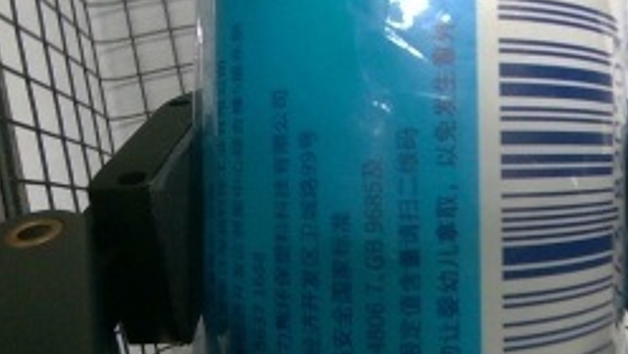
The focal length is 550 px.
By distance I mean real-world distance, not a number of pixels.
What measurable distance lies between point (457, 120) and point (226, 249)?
3.6cm

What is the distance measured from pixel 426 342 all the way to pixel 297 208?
23mm

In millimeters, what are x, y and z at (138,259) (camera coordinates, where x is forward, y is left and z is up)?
(83, 25, -12)

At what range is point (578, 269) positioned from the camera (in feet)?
0.232

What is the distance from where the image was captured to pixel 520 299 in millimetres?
67

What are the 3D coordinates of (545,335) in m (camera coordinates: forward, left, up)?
(0.068, -0.030, -0.021)

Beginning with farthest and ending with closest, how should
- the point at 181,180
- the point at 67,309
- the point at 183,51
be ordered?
the point at 183,51 > the point at 181,180 > the point at 67,309

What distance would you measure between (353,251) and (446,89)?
23 mm

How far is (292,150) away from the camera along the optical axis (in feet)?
0.229

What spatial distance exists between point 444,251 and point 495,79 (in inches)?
0.87

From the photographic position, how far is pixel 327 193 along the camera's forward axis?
0.068 metres

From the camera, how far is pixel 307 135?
0.226 ft

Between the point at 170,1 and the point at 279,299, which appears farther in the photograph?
the point at 170,1

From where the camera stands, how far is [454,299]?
2.60 inches

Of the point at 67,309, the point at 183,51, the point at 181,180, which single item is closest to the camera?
the point at 67,309

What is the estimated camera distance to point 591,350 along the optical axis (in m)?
0.072

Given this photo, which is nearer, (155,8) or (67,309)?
(67,309)

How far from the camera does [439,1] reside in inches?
2.59

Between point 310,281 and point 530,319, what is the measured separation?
1.12 inches

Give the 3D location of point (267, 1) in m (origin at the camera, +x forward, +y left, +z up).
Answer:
(0.071, 0.006, 0.023)

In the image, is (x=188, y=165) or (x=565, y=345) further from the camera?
(x=188, y=165)

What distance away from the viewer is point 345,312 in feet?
0.223
